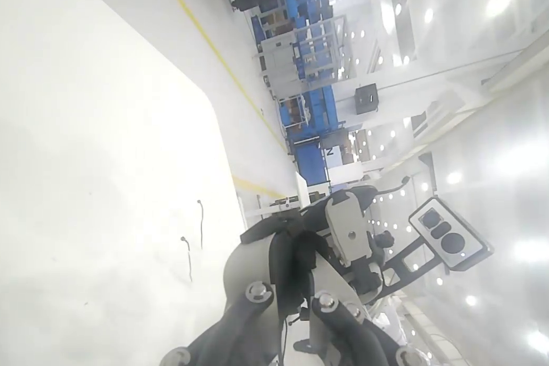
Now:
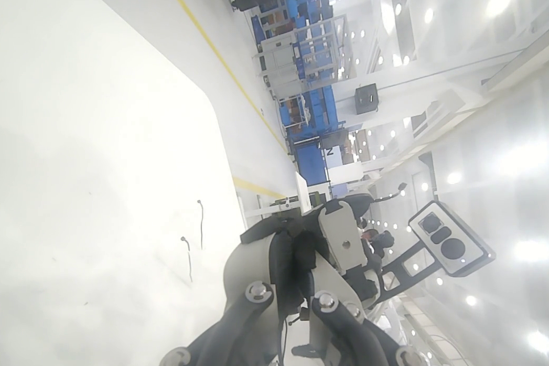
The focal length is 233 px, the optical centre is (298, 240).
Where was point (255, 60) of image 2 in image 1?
[255, 60]
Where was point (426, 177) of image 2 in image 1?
[425, 177]
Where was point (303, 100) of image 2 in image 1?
[303, 100]
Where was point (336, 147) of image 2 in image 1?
[336, 147]
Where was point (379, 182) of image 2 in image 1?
[379, 182]
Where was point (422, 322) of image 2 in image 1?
[422, 322]
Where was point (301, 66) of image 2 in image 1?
[301, 66]
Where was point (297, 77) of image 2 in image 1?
[297, 77]
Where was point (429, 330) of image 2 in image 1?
[429, 330]
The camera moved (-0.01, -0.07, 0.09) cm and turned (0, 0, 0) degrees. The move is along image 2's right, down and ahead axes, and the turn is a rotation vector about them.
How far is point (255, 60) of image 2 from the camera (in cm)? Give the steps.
Match in image 1: (255, 60)
Lens distortion: small
Without the rotation = (255, 60) rotated by (0, 0, 0) degrees = (255, 60)
Shift in x = 255 − 255 = 0 px, too small to triangulate
Depth ≈ 445.9 cm
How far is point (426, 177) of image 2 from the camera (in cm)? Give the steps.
Match in image 1: (425, 177)
Lens distortion: small
Without the rotation = (425, 177) rotated by (0, 0, 0) degrees = (425, 177)
Shift in x = 425 − 426 = -1 px, too small to triangulate
Depth ≈ 581.4 cm
